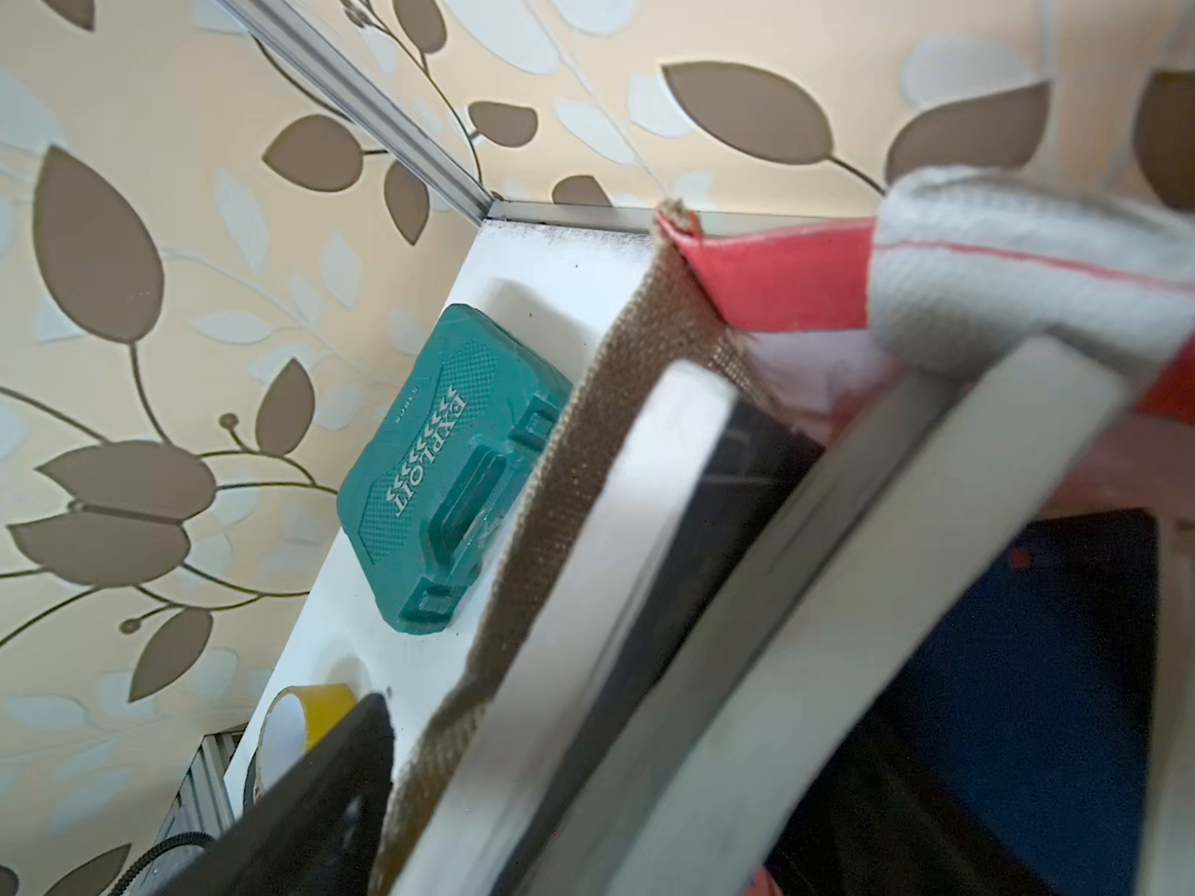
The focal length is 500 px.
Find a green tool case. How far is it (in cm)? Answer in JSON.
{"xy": [429, 490], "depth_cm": 45.0}
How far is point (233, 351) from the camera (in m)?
0.56
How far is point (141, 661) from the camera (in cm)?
58.6
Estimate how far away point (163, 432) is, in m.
0.54
